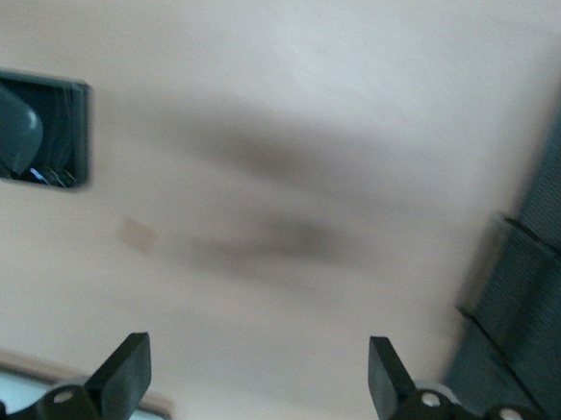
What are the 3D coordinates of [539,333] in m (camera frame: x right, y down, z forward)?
(0.161, 0.077, 0.226)

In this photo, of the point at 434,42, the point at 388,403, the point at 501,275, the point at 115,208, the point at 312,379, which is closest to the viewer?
the point at 388,403

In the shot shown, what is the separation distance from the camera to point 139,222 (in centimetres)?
31.3

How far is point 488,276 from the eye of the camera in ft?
0.98

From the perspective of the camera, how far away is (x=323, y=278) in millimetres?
317

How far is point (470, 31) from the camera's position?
256 millimetres

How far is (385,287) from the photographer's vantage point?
12.42 inches

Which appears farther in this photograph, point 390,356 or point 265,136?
point 265,136

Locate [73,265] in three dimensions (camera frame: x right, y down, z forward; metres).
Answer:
(-0.182, 0.049, 0.329)

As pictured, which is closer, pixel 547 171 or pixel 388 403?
pixel 388 403

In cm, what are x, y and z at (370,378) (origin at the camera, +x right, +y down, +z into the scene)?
(3.5, 6.5, 14.3)

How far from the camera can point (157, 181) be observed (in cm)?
30.2

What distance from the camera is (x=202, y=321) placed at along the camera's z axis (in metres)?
0.34

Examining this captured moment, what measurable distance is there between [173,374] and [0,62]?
300mm

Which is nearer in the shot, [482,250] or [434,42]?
[434,42]

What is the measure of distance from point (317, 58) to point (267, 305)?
0.676 ft

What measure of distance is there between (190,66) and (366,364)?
29.4 centimetres

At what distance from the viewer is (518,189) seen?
28.5cm

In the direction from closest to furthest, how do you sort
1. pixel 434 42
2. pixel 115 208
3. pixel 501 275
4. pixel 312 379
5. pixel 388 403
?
pixel 388 403, pixel 434 42, pixel 501 275, pixel 115 208, pixel 312 379

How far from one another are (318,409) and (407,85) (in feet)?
0.99

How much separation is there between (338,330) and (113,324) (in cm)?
20.6

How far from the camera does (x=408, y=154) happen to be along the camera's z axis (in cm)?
28.3

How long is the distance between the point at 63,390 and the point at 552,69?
0.34 metres
